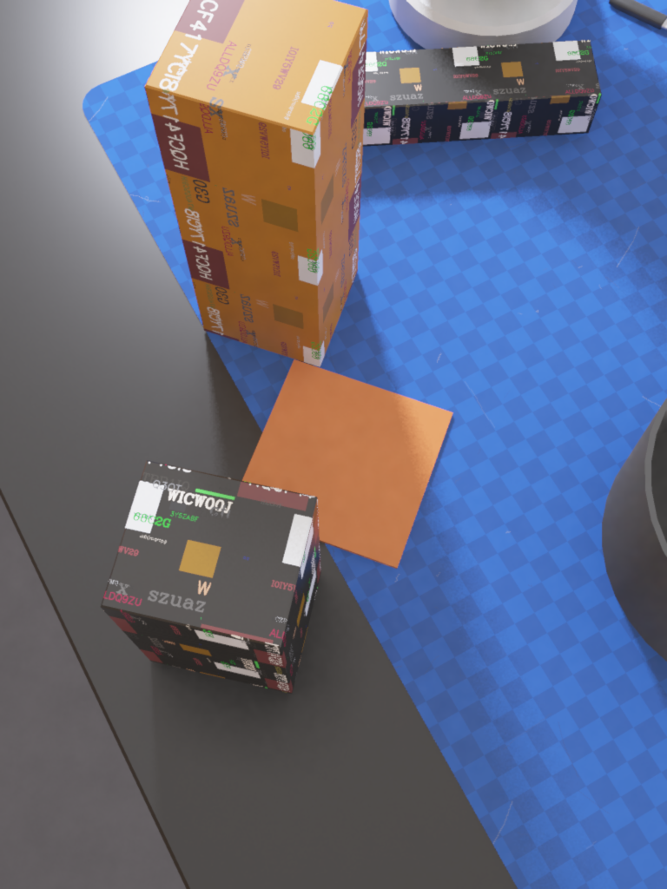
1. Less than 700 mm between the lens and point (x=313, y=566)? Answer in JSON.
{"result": true}
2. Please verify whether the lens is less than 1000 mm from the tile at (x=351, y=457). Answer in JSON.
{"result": true}
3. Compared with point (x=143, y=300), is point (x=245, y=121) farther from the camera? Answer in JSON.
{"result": false}
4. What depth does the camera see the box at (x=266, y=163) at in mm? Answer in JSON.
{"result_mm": 446}
